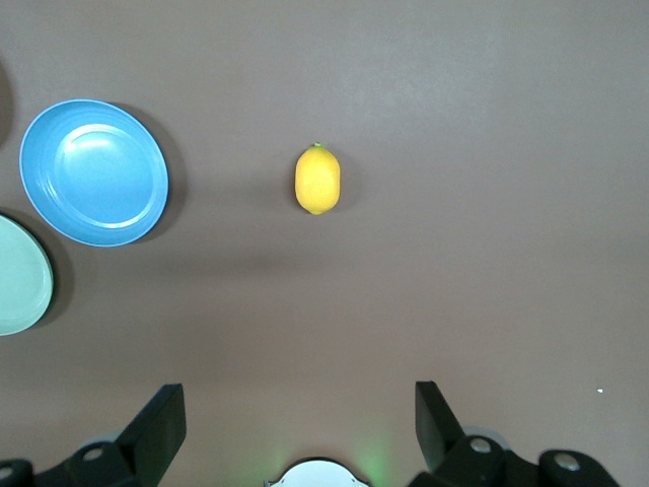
Which way does the blue plate seen at (x=93, y=169) travel if it's shoved inward, toward the photo's middle, left or right? -> Right.
After exchanging the two side halves of this picture, would the left half contain the blue plate seen at (x=93, y=169)? -> No.
Which of the blue plate seen at (x=93, y=169) or the lemon seen at (x=318, y=167) would leave more free room in a box after being packed? -> The lemon.
If the arm's fingers were set just wide enough for the lemon seen at (x=318, y=167), would they be too narrow for the blue plate seen at (x=93, y=169)? -> Yes.
